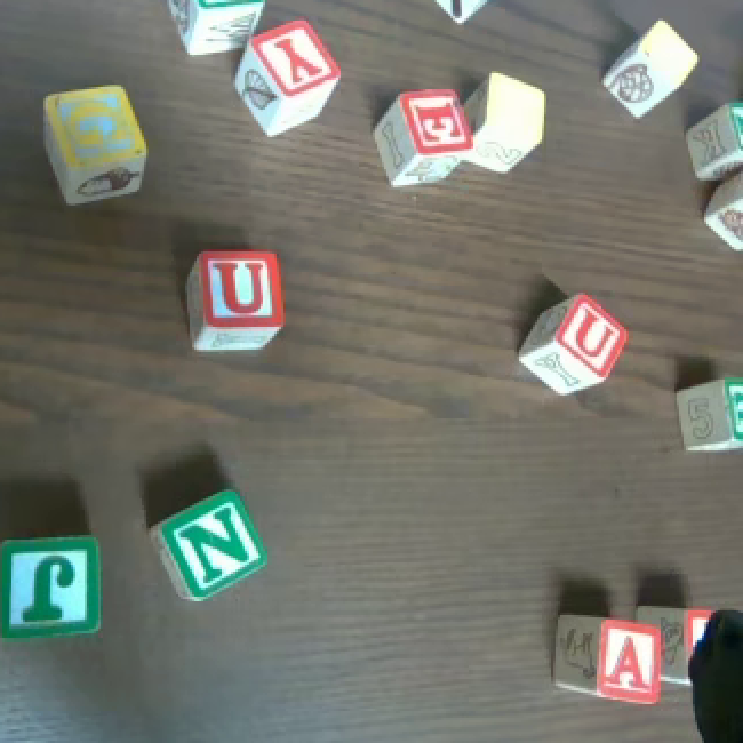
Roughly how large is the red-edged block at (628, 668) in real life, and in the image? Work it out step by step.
Actual size ≈ 3.0 cm
Opposite edges: (627, 700), (632, 622)
Size in the image = √((632 − 627)² + (700 − 622)²) = 78 px
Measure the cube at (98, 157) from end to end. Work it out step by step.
Actual size ≈ 4.0 cm
Opposite edges: (84, 90), (107, 198)
Size in the image = √((107 − 84)² + (198 − 90)²) = 110 px
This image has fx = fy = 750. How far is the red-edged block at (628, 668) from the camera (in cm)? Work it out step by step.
Distance = focal length × actual size ÷ size in the image = 750 × 3.0 ÷ 78 = 28.8 cm
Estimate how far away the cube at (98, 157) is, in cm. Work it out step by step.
Distance = focal length × actual size ÷ size in the image = 750 × 4.0 ÷ 110 = 27.3 cm
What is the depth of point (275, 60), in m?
0.306
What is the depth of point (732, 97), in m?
0.444
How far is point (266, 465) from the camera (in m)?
0.297
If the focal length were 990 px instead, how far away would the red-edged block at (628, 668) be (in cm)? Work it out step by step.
Distance = focal length × actual size ÷ size in the image = 990 × 3.0 ÷ 78 = 38.1 cm
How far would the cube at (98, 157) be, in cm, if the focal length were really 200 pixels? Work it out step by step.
Distance = focal length × actual size ÷ size in the image = 200 × 4.0 ÷ 110 = 7.3 cm
